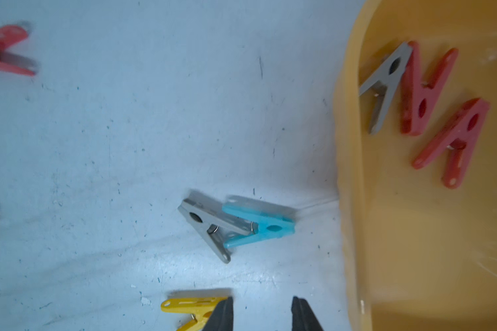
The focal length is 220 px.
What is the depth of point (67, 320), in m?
0.195
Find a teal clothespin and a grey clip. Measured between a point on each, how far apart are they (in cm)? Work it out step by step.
Teal clothespin: pixel (276, 227), depth ≈ 17.2 cm
Grey clip: pixel (384, 81), depth ≈ 15.0 cm
Difference in the image plane ≈ 12.0 cm
Depth difference = 17.2 - 15.0 = 2.2 cm
Distance = √(difference in the image plane² + depth difference²) = √(12.0² + 2.2²) = 12.2 cm
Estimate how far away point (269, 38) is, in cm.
16.2
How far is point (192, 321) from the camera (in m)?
0.188
